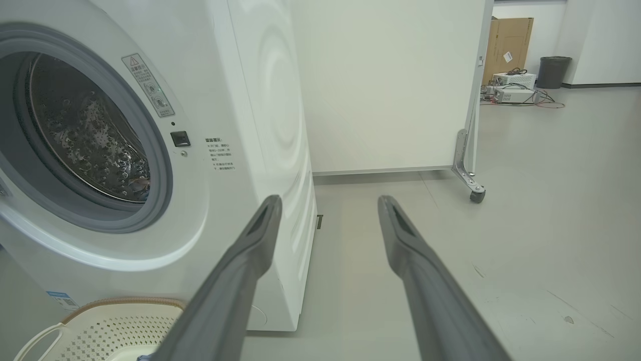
<question>Say the depth of pixel x=216, y=285.</question>
<answer>6.8 cm</answer>
<question>I want to know how far pixel x=216, y=285 is from pixel x=577, y=47.</question>
<answer>441.6 cm</answer>
<question>depth of pixel x=577, y=47</question>
<answer>267.5 cm</answer>
<question>camera to pixel x=382, y=185 distance pls</question>
<answer>119.1 cm</answer>
<question>Camera-to-pixel x=230, y=36 range?</question>
<answer>29.1 cm</answer>
<question>Let me know the depth of pixel x=198, y=142.</question>
<answer>32.6 cm</answer>
<question>What's the depth of pixel x=45, y=251 in this frame?</question>
<answer>48.0 cm</answer>
<question>Guess how far pixel x=117, y=286 is from the lens.</question>
<answer>51.3 cm</answer>
